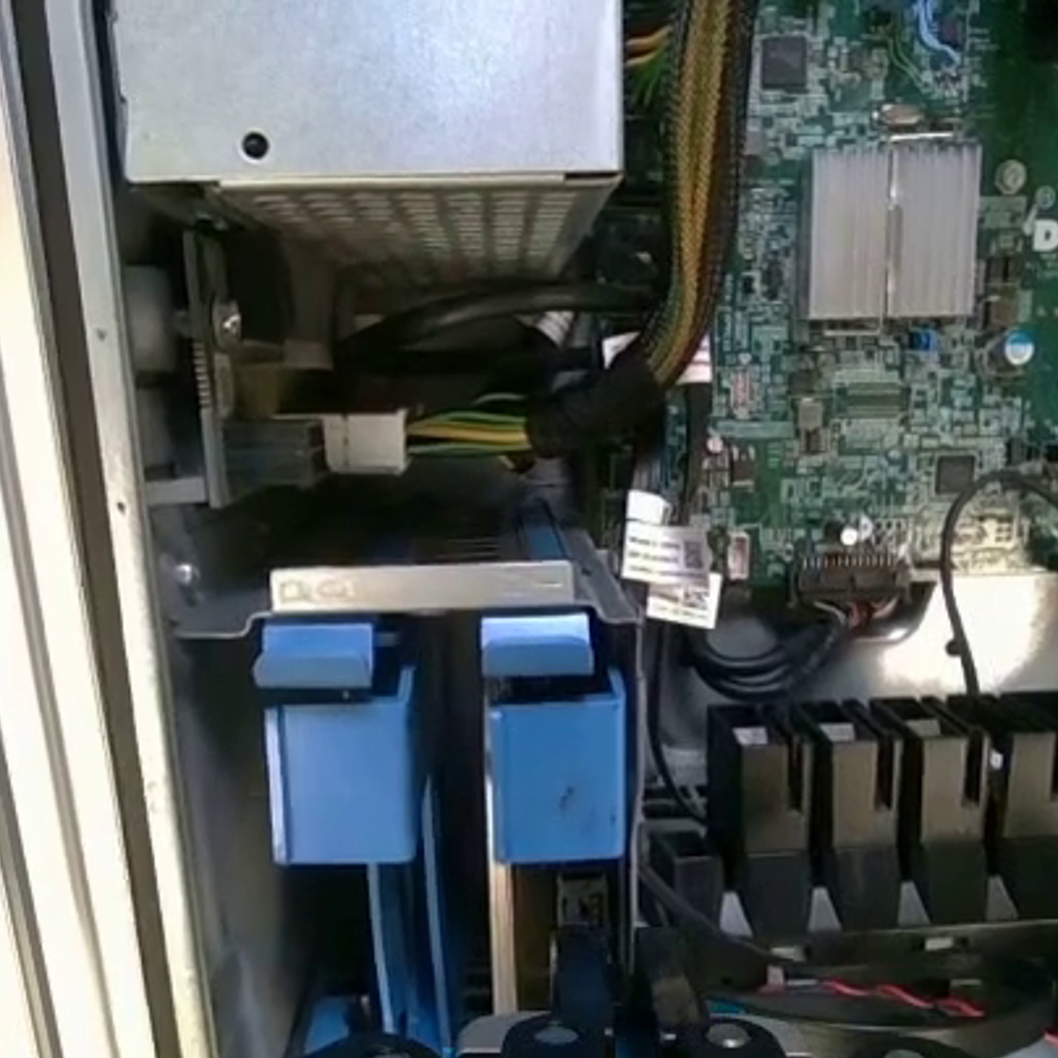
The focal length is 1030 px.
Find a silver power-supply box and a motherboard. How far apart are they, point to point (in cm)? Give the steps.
Silver power-supply box: at (433, 142), depth ≈ 12.9 cm
Motherboard: at (1017, 260), depth ≈ 27.7 cm
Offset in the image plane ≈ 14.8 cm
Depth offset = 27.7 − 12.9 = 14.8 cm
Distance = √(offset in the image plane² + depth offset²) = √(14.8² + 14.8²) = 20.9 cm
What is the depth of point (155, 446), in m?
0.14
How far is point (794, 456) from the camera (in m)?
0.29
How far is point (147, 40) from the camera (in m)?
0.12
